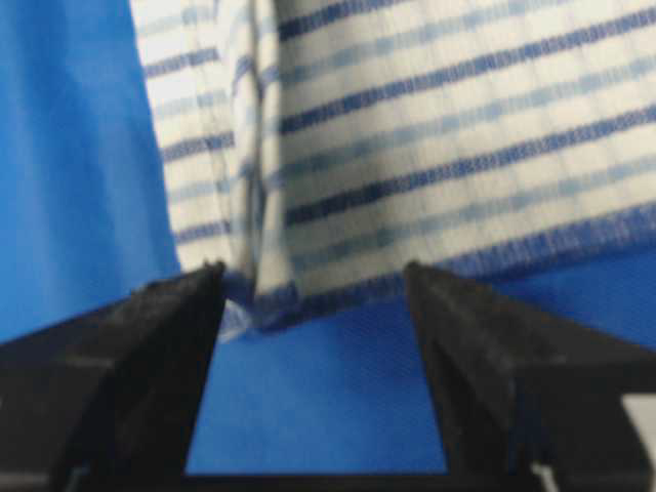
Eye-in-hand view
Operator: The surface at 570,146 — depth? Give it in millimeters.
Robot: 189 millimeters
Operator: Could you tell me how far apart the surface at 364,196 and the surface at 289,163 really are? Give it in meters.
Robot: 0.025 meters
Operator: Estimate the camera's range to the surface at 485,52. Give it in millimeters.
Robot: 195 millimeters
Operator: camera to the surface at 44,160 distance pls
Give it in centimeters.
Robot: 21.9 centimeters
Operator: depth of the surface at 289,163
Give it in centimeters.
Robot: 20.2 centimeters
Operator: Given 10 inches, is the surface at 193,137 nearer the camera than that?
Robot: yes
